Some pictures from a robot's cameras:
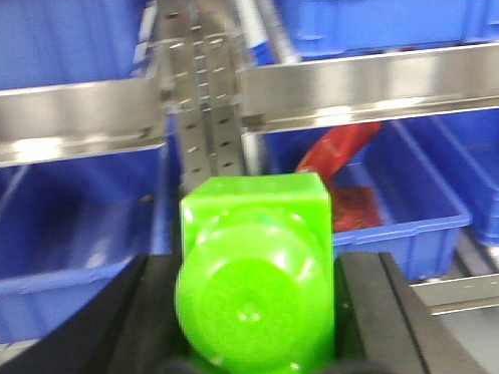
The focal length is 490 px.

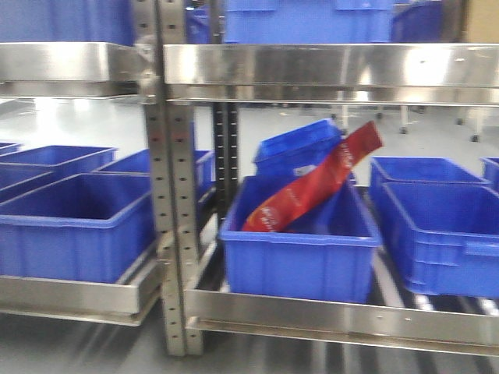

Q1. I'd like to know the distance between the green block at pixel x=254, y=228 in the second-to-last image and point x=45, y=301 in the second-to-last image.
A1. 0.959 metres.

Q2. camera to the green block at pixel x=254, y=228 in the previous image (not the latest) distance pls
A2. 0.099 metres.

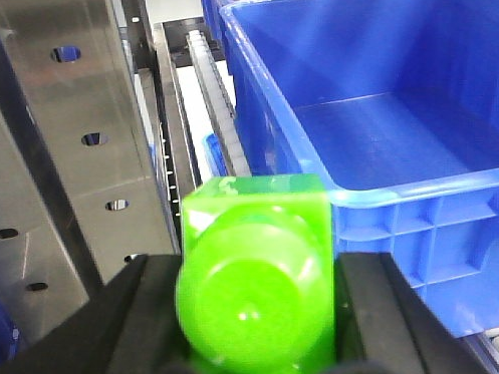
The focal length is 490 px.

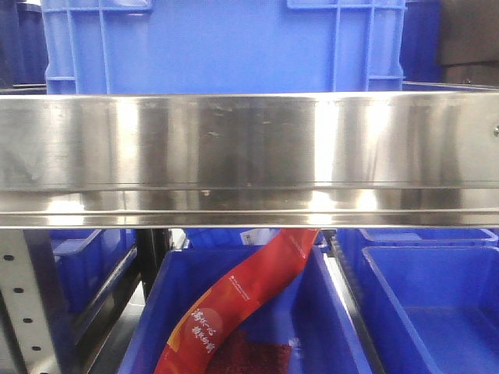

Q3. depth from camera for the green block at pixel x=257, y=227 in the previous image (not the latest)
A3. 0.092 metres.

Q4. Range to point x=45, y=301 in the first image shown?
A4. 0.955 metres.

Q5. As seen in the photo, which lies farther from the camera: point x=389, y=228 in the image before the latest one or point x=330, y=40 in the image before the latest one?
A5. Point x=330, y=40 in the image before the latest one.

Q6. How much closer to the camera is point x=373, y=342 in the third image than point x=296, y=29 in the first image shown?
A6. 0.634 metres.

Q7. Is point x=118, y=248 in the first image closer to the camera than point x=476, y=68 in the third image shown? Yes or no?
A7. No.

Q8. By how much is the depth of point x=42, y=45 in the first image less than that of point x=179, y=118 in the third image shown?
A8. 0.126 metres.

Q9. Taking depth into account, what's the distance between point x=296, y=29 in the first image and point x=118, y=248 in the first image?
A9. 0.750 metres.

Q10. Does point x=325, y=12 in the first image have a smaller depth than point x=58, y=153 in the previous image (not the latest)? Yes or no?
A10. No.

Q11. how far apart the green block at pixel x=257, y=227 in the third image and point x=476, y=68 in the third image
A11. 0.625 metres.

